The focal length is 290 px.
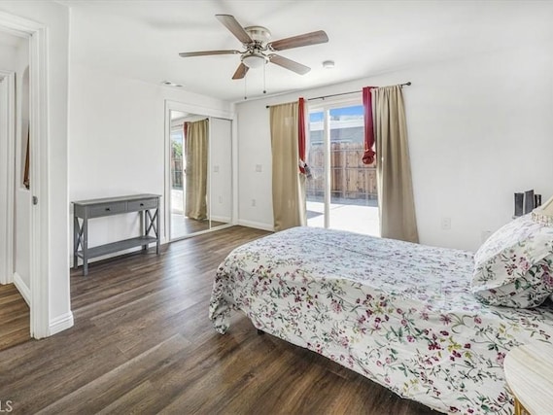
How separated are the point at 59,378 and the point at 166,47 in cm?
287

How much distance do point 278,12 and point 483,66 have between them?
2.46m

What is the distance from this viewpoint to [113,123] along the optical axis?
143 inches

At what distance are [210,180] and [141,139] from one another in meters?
1.41

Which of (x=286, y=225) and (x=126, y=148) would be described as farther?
(x=286, y=225)

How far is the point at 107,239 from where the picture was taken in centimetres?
366

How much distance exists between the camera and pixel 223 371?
1.70 metres

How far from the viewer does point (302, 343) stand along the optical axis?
176 cm

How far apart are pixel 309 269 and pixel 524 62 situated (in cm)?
326

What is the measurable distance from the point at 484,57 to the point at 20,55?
15.3 feet

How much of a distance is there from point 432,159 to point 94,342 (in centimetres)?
391

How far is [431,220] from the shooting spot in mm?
3706

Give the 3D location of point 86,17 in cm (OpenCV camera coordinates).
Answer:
(-154, -153, 225)

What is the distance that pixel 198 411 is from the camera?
1.42 metres

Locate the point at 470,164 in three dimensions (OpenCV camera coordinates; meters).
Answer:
(2.23, -0.49, 3.41)

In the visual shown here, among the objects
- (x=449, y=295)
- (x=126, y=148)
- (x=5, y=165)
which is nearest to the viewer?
(x=449, y=295)

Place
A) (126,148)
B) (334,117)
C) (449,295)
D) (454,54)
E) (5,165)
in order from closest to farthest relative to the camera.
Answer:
(449,295) < (5,165) < (454,54) < (126,148) < (334,117)

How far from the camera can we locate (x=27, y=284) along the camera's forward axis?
8.08 ft

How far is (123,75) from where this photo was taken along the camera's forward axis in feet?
12.0

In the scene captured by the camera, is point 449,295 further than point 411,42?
No

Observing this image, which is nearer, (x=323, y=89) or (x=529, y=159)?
(x=529, y=159)

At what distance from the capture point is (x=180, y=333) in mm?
2072

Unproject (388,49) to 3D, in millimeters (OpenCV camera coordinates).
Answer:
(1145, -1632, 3013)
